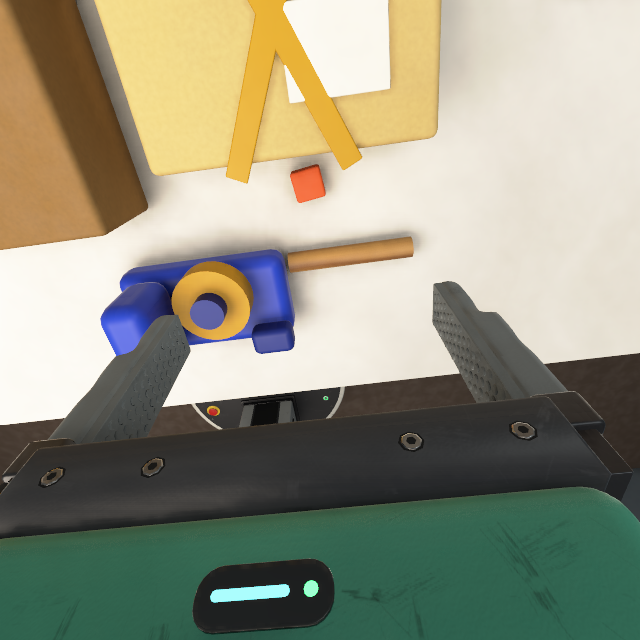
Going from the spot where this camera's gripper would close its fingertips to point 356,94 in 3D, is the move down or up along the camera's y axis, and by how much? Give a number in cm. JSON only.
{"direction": "up", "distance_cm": 19.9}

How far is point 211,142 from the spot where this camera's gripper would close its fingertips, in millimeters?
263

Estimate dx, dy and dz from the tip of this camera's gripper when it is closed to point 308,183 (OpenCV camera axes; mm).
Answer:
(-9, -178, 320)

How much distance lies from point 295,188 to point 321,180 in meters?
0.036

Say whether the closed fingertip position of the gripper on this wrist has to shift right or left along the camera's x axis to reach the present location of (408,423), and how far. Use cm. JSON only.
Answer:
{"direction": "right", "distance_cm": 2.4}

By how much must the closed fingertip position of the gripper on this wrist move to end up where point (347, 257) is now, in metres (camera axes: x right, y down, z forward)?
(0.045, -0.089, 0.365)

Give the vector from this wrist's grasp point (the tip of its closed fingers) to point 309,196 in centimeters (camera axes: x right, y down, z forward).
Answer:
(-0.8, -16.4, 32.8)

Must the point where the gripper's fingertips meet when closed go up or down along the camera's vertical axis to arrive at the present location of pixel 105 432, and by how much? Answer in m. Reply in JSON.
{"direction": "down", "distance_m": 0.033}

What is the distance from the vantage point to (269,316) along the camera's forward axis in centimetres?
54.7

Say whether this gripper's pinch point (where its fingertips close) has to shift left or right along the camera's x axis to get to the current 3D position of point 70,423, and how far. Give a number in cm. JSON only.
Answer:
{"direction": "left", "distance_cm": 6.6}

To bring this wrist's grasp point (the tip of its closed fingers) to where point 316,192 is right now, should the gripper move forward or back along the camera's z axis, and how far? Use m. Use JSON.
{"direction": "forward", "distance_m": 0.325}

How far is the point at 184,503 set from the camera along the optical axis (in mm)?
65

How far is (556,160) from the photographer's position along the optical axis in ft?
1.631

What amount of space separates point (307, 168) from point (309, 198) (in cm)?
3.7

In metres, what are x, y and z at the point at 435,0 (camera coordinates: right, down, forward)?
(0.093, -0.257, 0.297)

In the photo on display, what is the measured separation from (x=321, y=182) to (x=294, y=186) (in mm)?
36

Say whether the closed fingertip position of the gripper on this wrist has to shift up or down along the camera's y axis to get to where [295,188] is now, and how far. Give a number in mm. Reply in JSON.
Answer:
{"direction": "up", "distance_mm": 173}

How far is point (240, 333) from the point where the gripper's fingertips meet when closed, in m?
0.413

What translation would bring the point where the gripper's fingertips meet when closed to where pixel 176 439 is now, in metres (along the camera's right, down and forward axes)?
(-0.024, 0.026, -0.087)

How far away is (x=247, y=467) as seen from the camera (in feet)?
0.228
